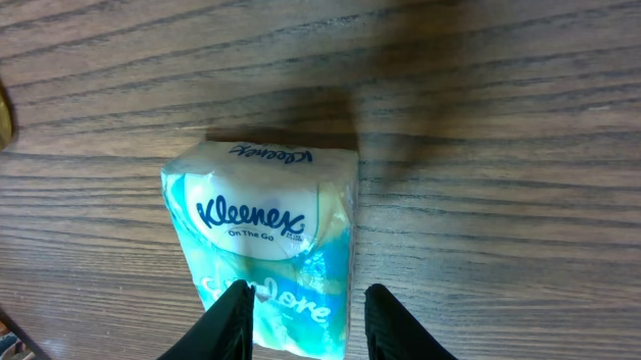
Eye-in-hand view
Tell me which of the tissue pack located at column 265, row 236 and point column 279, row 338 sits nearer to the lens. the tissue pack located at column 265, row 236
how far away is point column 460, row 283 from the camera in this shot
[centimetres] around 12.4cm
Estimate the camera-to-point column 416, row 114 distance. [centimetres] around 9.3cm
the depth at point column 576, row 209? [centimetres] around 10.0cm
